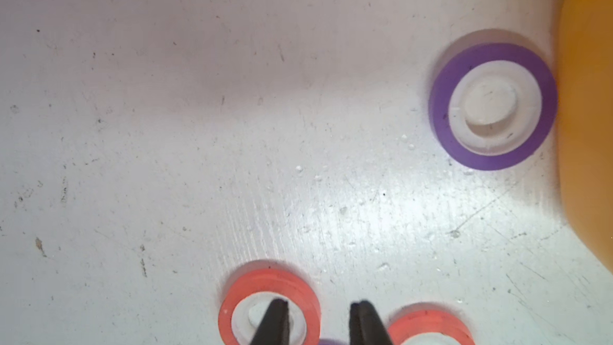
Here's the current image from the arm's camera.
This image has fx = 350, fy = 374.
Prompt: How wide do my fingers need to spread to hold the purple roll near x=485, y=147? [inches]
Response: 2.2

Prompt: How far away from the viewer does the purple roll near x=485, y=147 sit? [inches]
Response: 6.3

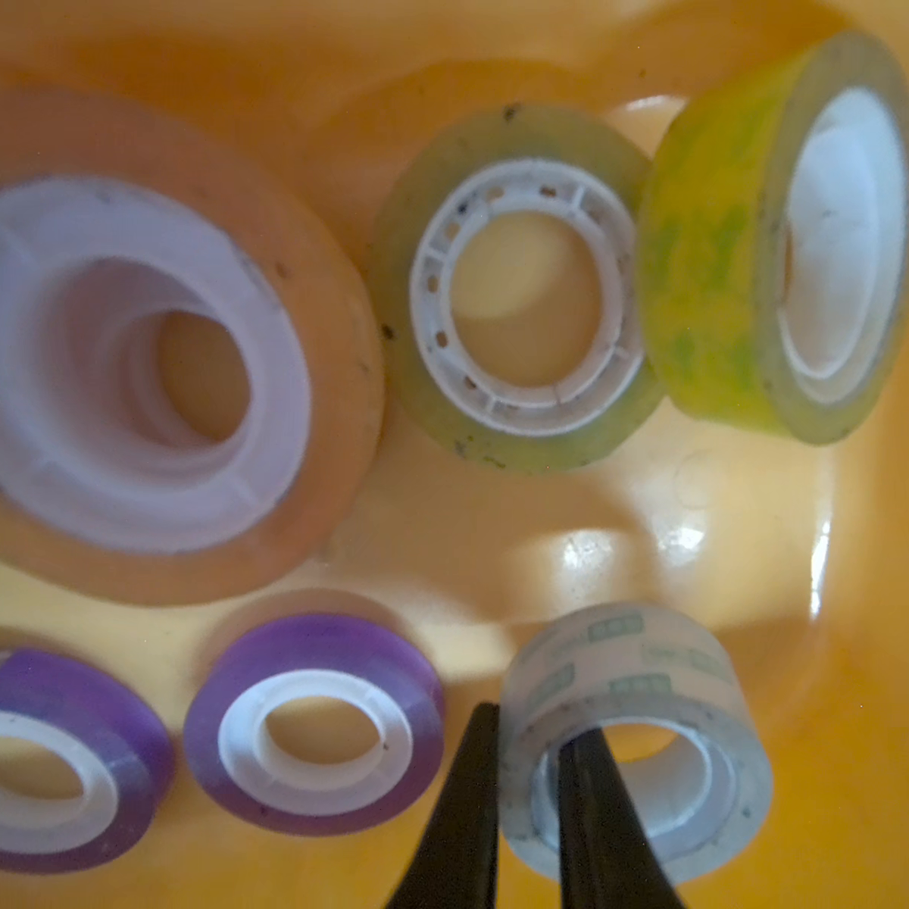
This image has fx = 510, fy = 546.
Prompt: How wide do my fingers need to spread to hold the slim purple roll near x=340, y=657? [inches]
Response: 2.1

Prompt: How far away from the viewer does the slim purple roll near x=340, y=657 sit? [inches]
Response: 4.1

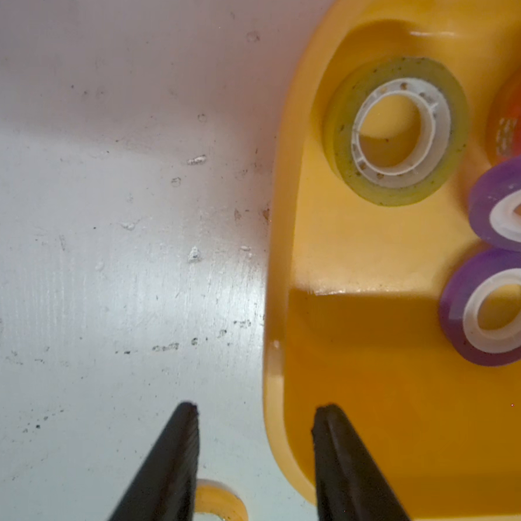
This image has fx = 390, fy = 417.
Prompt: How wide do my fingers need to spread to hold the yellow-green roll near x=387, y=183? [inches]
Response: 2.1

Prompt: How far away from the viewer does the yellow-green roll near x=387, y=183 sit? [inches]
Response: 5.8

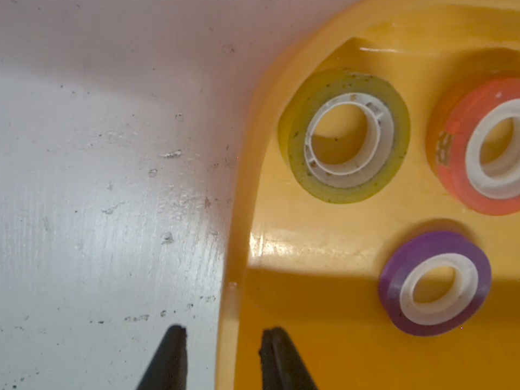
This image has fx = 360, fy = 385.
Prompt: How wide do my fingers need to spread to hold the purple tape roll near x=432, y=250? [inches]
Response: 2.1

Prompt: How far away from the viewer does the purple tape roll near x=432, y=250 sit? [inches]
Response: 6.8

